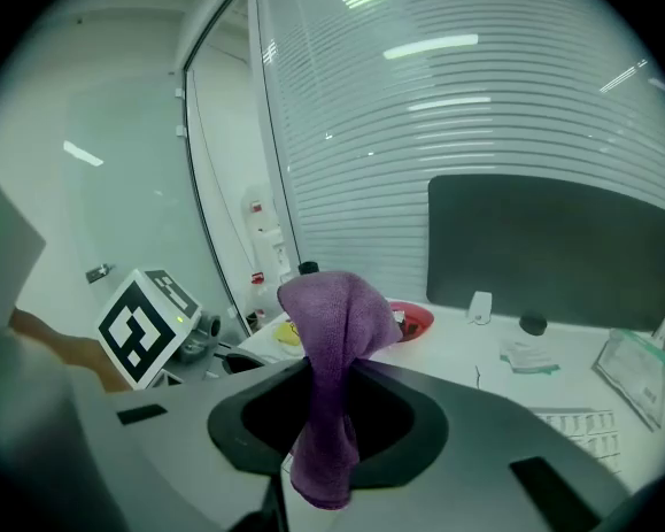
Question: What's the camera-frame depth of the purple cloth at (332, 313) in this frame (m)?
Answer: Approx. 0.101 metres

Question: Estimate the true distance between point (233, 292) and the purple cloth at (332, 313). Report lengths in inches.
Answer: Approx. 57.1 inches

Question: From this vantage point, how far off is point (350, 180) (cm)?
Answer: Approx. 38.5 centimetres

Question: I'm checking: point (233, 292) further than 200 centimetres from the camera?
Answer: No

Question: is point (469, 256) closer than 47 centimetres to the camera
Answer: Yes

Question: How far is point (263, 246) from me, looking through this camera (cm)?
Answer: Approx. 150.5 centimetres

